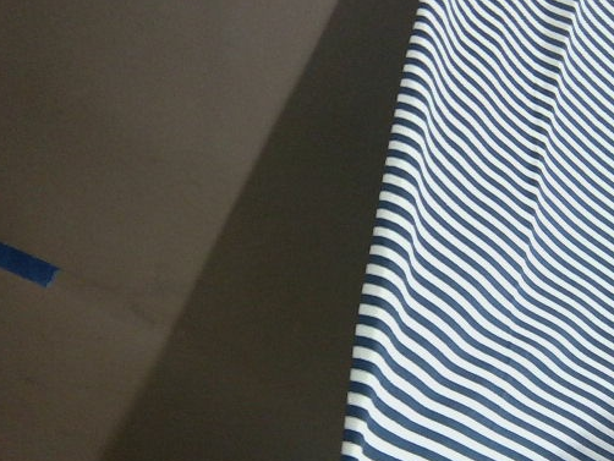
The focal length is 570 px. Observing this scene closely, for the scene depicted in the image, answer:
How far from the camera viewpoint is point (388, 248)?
0.186 meters

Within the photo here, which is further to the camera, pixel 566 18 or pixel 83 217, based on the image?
pixel 566 18

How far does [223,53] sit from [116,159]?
6.9cm

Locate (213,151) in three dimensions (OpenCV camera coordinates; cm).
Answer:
(-4.3, -3.7, 26.3)

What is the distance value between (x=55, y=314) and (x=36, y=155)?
0.072 m

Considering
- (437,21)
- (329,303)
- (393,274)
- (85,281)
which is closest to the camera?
(393,274)

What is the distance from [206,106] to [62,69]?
0.067 meters

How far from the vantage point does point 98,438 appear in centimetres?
26.1

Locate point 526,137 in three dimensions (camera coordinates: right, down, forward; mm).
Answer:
(101, -43, 262)

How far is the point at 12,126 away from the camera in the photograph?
0.838 ft

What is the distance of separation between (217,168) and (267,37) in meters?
0.066

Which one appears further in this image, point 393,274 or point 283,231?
point 283,231

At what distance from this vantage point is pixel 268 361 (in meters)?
0.272

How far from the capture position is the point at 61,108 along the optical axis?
0.849 feet

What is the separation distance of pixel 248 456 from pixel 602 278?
0.618 feet

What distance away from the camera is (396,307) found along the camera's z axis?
19.1 cm

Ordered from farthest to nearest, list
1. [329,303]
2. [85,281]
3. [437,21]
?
[329,303]
[85,281]
[437,21]

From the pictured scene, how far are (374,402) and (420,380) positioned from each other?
0.129 ft

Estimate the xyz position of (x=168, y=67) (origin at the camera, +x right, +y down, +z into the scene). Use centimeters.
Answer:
(-6.4, -7.4, 25.9)

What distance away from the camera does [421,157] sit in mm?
210

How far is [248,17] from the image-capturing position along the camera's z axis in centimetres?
26.3

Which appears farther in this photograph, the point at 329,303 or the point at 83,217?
the point at 329,303

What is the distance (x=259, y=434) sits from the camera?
0.270 meters
